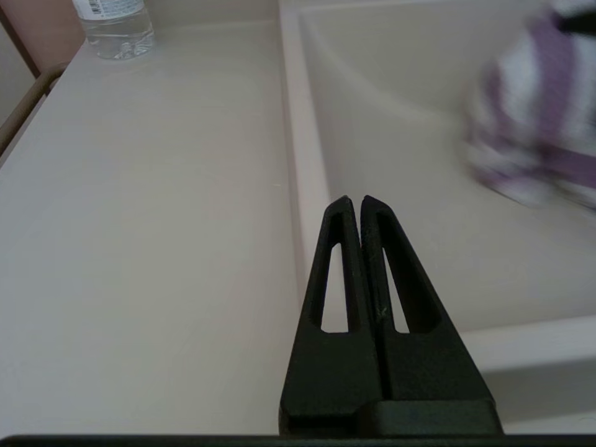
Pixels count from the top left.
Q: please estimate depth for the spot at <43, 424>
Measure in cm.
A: Around 20.1 cm.
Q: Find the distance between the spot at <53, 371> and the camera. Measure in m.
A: Looks like 0.220 m.
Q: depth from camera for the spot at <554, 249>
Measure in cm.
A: About 29.5 cm.
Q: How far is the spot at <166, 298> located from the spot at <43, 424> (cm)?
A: Approximately 8.4 cm.
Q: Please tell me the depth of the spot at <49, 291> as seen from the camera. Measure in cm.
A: That's 25.5 cm.
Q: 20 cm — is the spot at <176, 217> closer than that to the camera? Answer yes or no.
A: no
